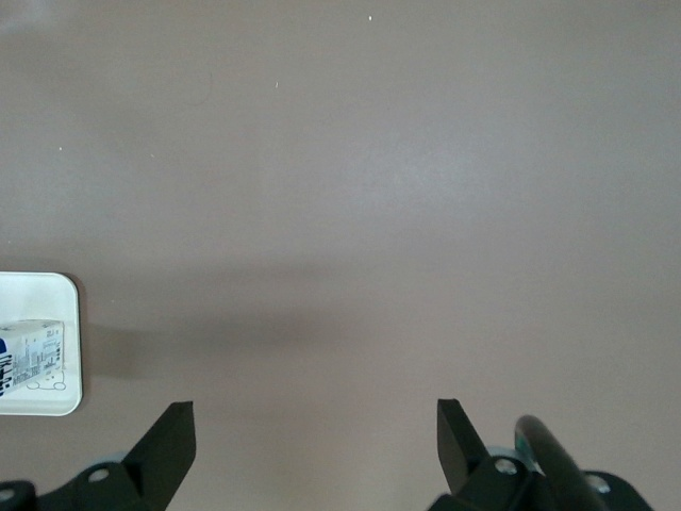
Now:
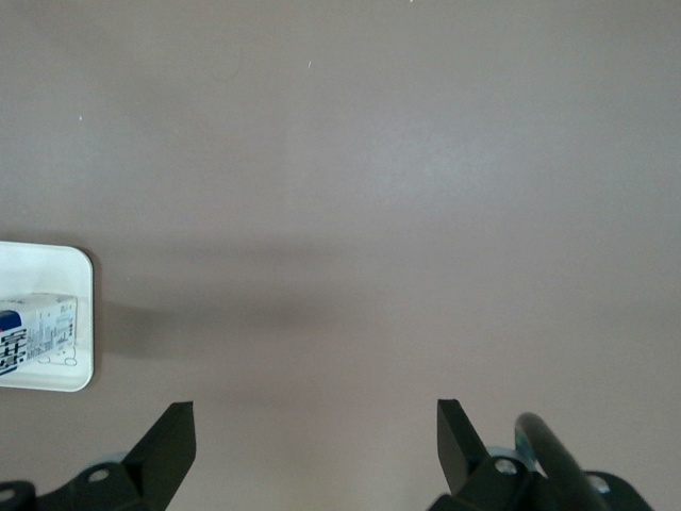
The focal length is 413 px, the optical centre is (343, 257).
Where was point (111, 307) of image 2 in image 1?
[97, 330]
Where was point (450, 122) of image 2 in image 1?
[415, 132]
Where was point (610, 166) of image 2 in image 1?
[572, 165]
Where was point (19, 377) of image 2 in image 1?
[7, 403]
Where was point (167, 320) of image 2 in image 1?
[153, 340]
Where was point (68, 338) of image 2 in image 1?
[56, 362]
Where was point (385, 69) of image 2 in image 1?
[350, 85]
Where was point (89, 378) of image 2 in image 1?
[78, 401]
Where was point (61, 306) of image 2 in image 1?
[47, 331]
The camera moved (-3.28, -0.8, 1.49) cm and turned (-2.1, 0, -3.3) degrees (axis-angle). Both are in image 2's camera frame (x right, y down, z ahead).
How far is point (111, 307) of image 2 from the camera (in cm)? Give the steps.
In image 1: (97, 330)
Lens distortion: small
Without the rotation = (97, 330) rotated by (2.1, 0, 3.3) degrees = (95, 300)
Parallax in x = 95 − 111 = -16 px
Pixels from centre = 95 − 343 = -248 px
Depth = (focal length × move right − pixels from centre × move ahead) / parallax = (413 × (-3.28) − (-248) × 1.49) / (-16) = (-1354.64 − (-369.52)) / (-16) = -985.12 / (-16) = 61.6 cm
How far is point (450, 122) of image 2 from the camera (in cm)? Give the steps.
In image 1: (415, 132)
Lens distortion: small
Without the rotation = (415, 132) rotated by (2.1, 0, 3.3) degrees = (423, 120)
Parallax in x = 423 − 450 = -27 px
Pixels from centre = 423 − 343 = 80 px
Depth = (focal length × move right − pixels from centre × move ahead) / parallax = (413 × (-3.28) − 80 × 1.49) / (-27) = (-1354.64 − 119.2) / (-27) = -1473.84 / (-27) = 54.6 cm
